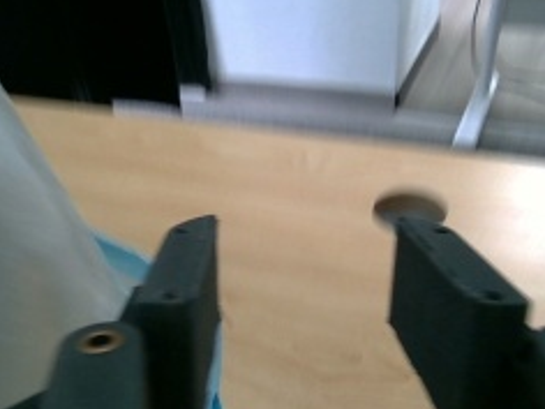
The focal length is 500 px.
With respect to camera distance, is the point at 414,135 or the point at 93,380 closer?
the point at 93,380

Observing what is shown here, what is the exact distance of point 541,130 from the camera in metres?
1.59

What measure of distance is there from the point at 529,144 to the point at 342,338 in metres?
1.49

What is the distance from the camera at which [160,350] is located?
0.07 metres

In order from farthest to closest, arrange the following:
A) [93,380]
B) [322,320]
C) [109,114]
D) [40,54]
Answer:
1. [40,54]
2. [109,114]
3. [322,320]
4. [93,380]

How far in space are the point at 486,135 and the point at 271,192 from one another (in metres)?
1.41

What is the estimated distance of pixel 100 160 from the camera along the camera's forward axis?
0.45m

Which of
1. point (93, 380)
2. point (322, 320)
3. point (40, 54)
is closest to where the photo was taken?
point (93, 380)

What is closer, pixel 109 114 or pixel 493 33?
pixel 109 114

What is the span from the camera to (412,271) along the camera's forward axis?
9.2 centimetres

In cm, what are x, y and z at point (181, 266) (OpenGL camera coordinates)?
(-1.5, -1.1, -8.5)

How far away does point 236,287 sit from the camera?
304mm

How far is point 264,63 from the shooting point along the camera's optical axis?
72.90 inches

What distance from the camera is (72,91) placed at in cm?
146.3

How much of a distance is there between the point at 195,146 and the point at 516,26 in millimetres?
1504

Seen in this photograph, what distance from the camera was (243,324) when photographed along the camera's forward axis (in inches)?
11.03

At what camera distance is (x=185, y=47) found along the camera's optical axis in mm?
1879

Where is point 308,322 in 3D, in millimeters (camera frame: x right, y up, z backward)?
(20, -66, -277)

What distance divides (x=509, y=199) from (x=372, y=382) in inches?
7.05

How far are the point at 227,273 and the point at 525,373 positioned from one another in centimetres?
25.6

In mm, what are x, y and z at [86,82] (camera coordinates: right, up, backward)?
(-552, 362, -1494)

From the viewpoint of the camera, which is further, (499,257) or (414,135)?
(414,135)

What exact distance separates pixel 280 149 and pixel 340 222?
0.11 metres
